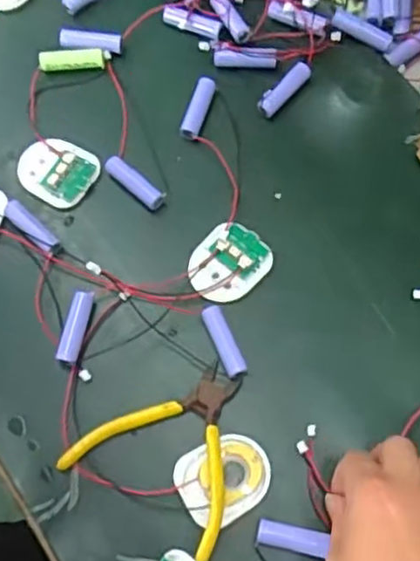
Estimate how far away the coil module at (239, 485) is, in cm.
42.2
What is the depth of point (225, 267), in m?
0.47
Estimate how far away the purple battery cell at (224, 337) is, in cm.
45.6
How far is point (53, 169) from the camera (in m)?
0.50
